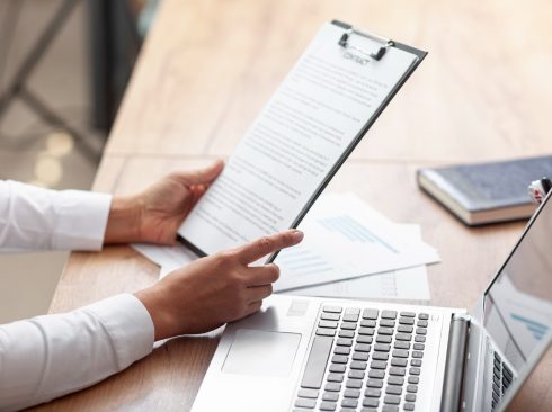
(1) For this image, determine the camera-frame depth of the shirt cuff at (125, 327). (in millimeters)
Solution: 1731 mm
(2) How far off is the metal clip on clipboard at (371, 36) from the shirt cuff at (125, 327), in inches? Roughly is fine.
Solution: 19 in
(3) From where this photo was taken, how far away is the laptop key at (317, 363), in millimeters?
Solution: 1675 mm
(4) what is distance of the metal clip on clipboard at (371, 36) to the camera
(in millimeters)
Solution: 1900 mm
